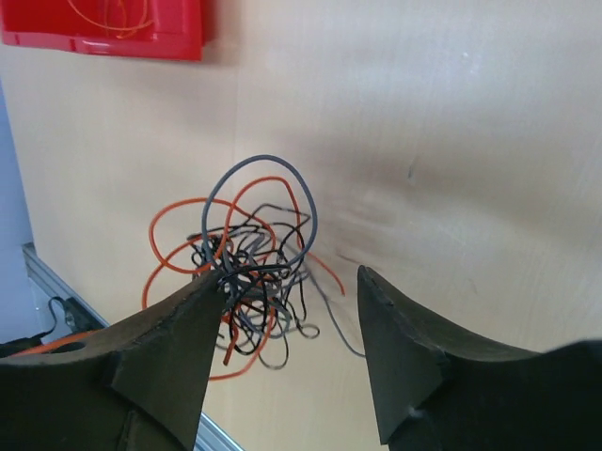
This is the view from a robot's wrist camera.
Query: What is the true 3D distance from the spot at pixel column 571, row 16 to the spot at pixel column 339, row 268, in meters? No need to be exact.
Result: 0.17 m
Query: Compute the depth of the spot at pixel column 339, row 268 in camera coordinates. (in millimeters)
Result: 246 mm
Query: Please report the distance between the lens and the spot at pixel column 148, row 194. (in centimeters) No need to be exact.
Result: 37 cm
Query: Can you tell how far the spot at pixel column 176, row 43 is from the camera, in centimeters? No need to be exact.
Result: 23 cm
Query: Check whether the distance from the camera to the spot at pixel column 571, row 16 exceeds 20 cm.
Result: no
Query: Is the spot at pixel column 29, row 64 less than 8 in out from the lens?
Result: no
